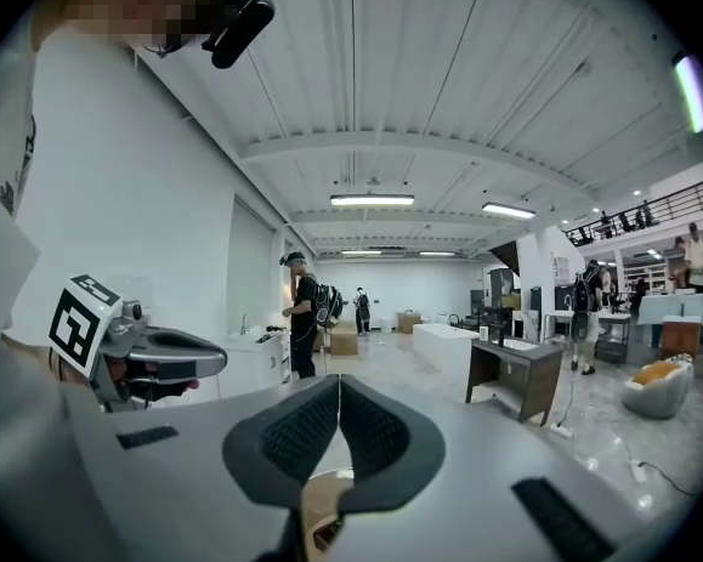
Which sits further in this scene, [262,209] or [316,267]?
[316,267]

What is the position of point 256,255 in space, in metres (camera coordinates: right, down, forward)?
(-1.552, -0.428, 2.775)

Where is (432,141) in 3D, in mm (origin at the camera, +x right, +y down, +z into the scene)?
(890, -1500, 1627)

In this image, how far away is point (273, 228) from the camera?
3350 millimetres

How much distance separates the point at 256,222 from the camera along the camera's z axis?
2.757 m

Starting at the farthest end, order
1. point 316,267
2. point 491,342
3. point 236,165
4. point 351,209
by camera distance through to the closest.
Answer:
point 316,267
point 351,209
point 236,165
point 491,342

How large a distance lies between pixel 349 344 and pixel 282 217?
3073mm

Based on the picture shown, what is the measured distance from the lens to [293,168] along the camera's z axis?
2180 mm

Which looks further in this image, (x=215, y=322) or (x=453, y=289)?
(x=453, y=289)

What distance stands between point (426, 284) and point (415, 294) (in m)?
0.456

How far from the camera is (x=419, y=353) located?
3.731 metres

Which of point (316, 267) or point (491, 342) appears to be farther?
point (316, 267)

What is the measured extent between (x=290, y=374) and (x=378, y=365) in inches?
61.93

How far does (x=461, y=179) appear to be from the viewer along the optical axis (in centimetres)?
238.5

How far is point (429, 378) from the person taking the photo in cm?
251.5

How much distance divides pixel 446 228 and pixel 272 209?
4160 millimetres

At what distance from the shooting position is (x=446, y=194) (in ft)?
9.473

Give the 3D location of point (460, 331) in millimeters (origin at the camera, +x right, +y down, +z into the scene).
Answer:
(2050, 939, 3103)

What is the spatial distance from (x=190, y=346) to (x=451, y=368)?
330.7 centimetres

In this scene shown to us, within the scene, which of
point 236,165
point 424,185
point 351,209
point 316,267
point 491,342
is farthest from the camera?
point 316,267

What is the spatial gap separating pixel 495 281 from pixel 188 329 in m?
7.132

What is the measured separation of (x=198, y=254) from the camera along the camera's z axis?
4.467 feet

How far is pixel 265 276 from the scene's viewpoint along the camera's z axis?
310.1 cm
